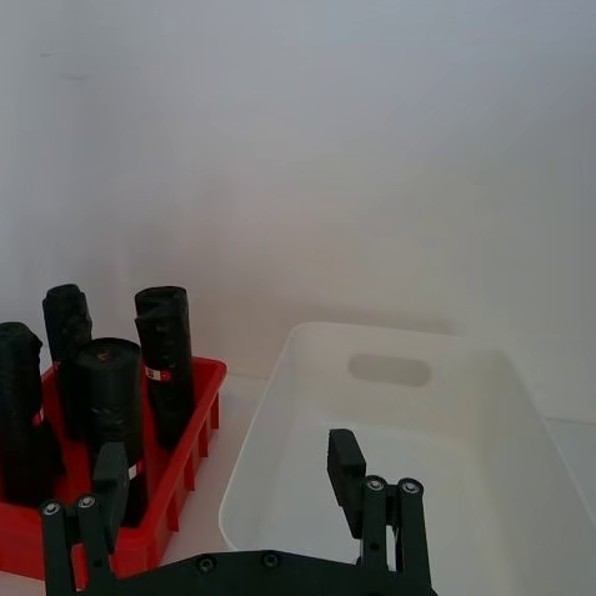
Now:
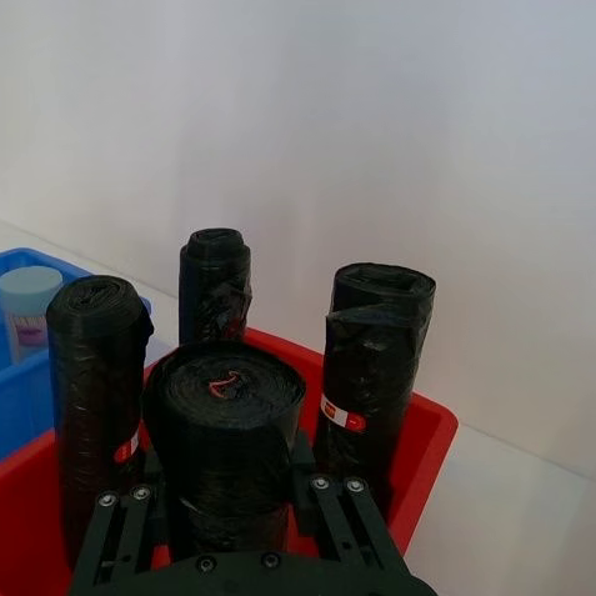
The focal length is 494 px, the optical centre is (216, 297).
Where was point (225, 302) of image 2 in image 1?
[77, 327]
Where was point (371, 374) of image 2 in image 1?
[165, 345]
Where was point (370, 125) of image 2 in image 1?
[144, 204]
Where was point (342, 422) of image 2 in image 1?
[158, 378]
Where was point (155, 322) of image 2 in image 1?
hidden
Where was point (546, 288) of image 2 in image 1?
[261, 282]
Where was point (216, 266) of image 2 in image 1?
[67, 307]
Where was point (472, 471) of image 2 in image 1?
[250, 399]
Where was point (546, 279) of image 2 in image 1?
[260, 277]
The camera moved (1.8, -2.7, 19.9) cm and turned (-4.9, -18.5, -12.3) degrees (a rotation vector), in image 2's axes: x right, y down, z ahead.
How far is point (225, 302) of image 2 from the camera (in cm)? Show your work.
Same point in image 1: (77, 327)
Lens distortion: small
Corrected for the turn = (77, 327) rotated by (4.9, 18.5, 12.3) degrees = (240, 272)
Shift in y = 272 - 302 = -30 px
Pixels from centre = 272 - 297 = -25 px
Depth = (focal length · move down - pixels from centre · move ahead) / shift = (494 · (-2.7) - (-25) · 19.9) / (-30) = (-1333.8 - (-497.5)) / (-30) = -836.3 / (-30) = 27.9 cm
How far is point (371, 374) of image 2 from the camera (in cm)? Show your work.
Same point in image 1: (165, 345)
Lens distortion: small
Corrected for the turn = (165, 345) rotated by (4.9, 18.5, 12.3) degrees = (320, 308)
Shift in y = 308 - 374 = -66 px
Pixels from centre = 308 - 297 = 11 px
Depth = (focal length · move down - pixels from centre · move ahead) / shift = (494 · (-2.7) - 11 · 19.9) / (-66) = (-1333.8 - 218.9) / (-66) = -1552.7 / (-66) = 23.5 cm
